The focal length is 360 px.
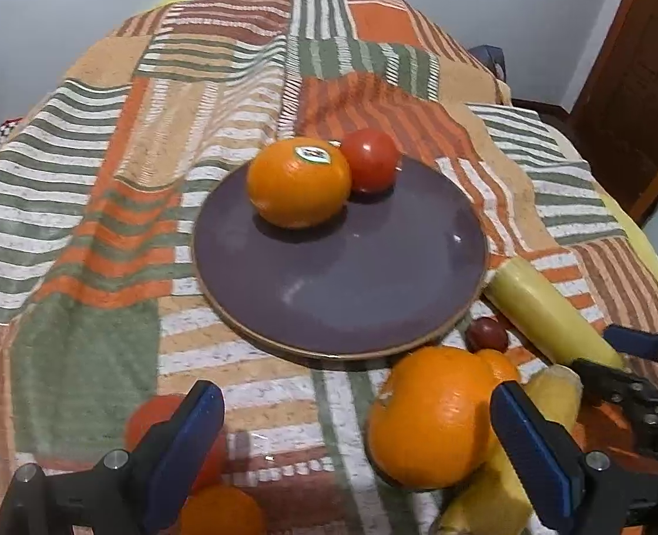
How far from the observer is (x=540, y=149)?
35.2 cm

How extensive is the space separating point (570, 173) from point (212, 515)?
0.411 metres

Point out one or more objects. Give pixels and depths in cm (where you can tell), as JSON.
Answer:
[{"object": "large orange", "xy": [431, 415], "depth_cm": 11.9}, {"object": "striped bedspread", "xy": [123, 153], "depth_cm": 29.2}, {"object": "small orange", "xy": [221, 524], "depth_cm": 10.9}, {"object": "red tomato", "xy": [145, 418]}, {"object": "dark red fruit", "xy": [486, 334], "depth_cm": 17.9}, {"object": "dark purple plate", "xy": [358, 294], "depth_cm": 20.9}]

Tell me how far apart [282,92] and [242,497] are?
1.155ft

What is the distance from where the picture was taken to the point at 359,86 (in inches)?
14.54

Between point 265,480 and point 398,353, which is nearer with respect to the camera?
point 265,480

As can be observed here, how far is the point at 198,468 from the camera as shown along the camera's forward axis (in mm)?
87

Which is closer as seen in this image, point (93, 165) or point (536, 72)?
point (93, 165)

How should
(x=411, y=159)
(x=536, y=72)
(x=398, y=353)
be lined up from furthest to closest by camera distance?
1. (x=536, y=72)
2. (x=411, y=159)
3. (x=398, y=353)

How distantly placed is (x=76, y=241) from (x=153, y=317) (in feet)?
0.286

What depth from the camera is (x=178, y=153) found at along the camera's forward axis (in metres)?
0.298

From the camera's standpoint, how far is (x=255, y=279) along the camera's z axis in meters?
0.206

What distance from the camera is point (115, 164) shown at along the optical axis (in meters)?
0.285

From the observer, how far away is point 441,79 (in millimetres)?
445

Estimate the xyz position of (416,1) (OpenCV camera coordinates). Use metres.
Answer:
(0.321, -1.077, 1.133)

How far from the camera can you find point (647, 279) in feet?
0.778

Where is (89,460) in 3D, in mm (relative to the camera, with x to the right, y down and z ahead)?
(-124, 94, 133)
